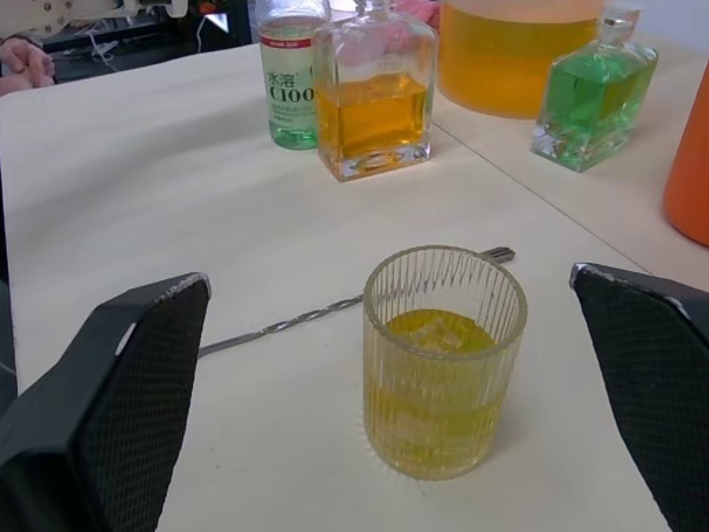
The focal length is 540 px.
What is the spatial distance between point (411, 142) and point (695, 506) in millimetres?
413

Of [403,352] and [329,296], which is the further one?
[329,296]

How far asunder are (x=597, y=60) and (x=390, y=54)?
0.570 ft

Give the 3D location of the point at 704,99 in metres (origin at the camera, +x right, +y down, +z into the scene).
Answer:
(0.231, -0.110, 0.353)

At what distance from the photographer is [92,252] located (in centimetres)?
38.1

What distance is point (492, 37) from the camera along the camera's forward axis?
50.8cm

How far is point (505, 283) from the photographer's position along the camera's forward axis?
0.234 meters

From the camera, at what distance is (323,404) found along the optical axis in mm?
295

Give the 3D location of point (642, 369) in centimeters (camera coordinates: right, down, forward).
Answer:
(4.4, 1.6, 8.2)

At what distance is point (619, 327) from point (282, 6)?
0.420 meters

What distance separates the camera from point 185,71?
0.625 metres

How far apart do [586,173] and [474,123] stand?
0.122 metres

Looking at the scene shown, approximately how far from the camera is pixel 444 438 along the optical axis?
0.245 metres

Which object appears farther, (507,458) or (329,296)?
(329,296)

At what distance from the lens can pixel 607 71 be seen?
16.93 inches

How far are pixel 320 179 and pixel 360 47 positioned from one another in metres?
0.114

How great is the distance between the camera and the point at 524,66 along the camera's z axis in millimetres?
509

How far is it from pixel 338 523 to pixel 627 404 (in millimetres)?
193

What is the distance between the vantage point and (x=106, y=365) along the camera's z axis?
0.208ft

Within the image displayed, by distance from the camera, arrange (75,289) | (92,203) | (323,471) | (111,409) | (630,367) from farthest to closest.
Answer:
(92,203) > (75,289) > (323,471) > (630,367) > (111,409)

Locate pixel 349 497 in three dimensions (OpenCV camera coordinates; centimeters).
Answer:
(-0.2, 10.9, 25.7)

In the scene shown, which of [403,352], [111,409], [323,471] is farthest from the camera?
[323,471]

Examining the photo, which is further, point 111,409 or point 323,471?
point 323,471
